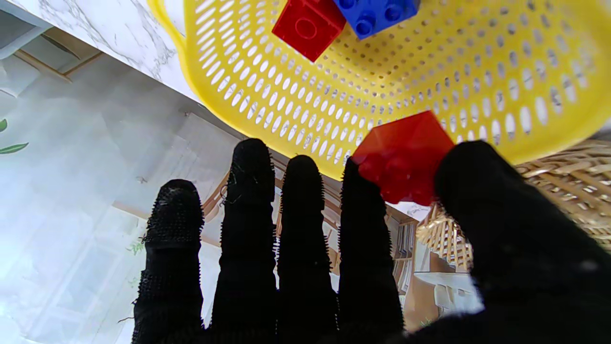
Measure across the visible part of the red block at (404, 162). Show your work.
True size ≈ 2.9 cm
Edges: (379, 186), (442, 128)
Size in the image = √((442 − 379)² + (186 − 128)²) = 86 px
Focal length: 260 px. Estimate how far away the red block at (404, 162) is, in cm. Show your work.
Distance = focal length × true size / size in the image = 260 × 2.9 / 86 = 8.8 cm
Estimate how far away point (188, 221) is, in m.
0.10
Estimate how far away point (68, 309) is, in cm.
39.2
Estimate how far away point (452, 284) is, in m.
1.01
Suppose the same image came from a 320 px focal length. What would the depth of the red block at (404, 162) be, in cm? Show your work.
Distance = focal length × true size / size in the image = 320 × 2.9 / 86 = 10.8 cm
